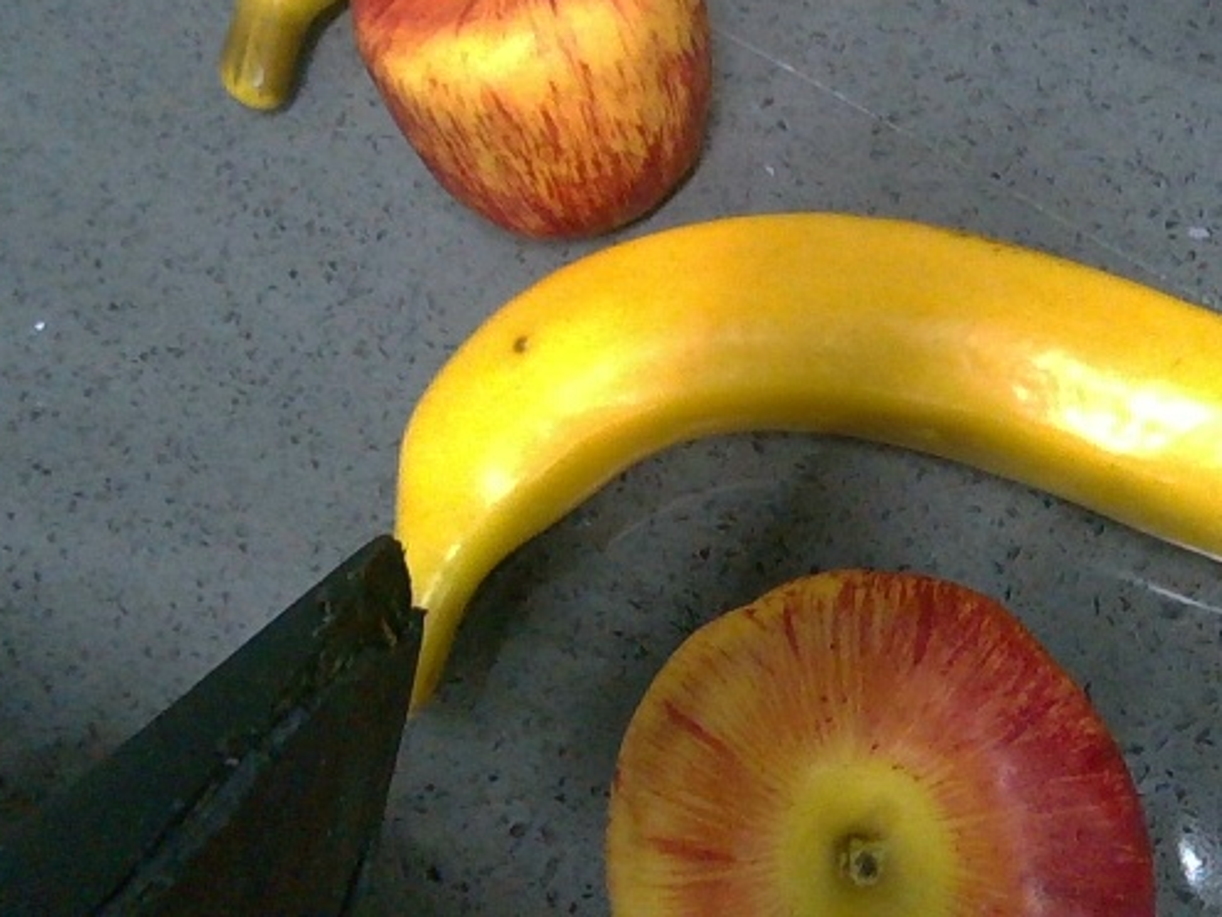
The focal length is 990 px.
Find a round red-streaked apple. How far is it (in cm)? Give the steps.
Pixel: (880, 770)
Edge pixels: (624, 744), (1112, 744)
Size in pixels = 1112 - 624 = 488 px
True size ≈ 5.9 cm
Depth = focal length · true size / size in pixels = 990 · 5.9 / 488 = 12.0 cm
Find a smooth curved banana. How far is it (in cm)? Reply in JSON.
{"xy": [910, 363], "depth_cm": 16.3}
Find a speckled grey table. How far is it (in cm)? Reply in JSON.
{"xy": [119, 353], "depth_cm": 22.8}
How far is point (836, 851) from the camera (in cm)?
11.2
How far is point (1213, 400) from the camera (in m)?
0.152
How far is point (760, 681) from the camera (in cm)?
11.8
